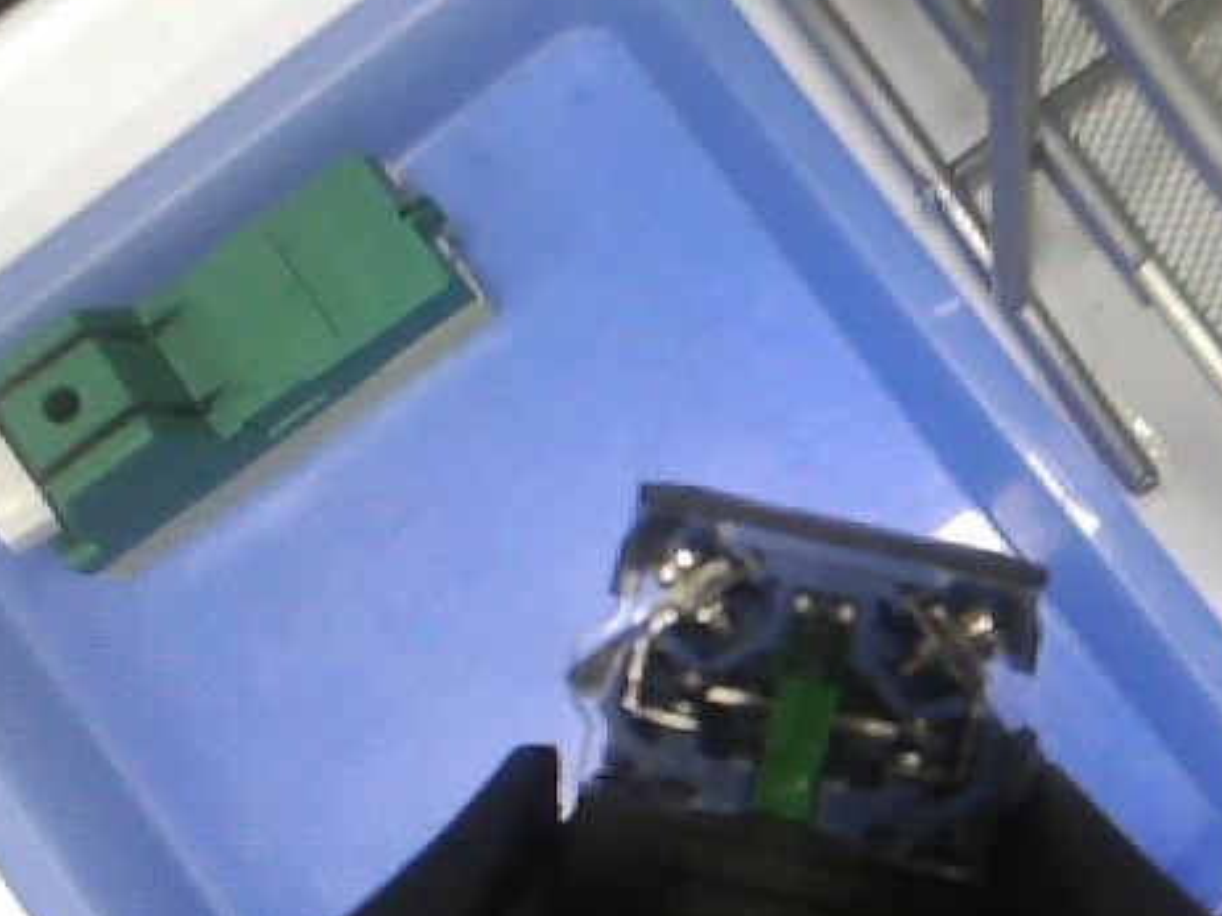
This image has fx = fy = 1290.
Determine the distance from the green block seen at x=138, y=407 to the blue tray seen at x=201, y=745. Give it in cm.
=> Around 9.2cm.
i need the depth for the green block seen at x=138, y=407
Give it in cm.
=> Around 29.4cm.
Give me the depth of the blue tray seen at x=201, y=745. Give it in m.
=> Around 0.335m.
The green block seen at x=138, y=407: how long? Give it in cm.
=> Around 11.0cm.
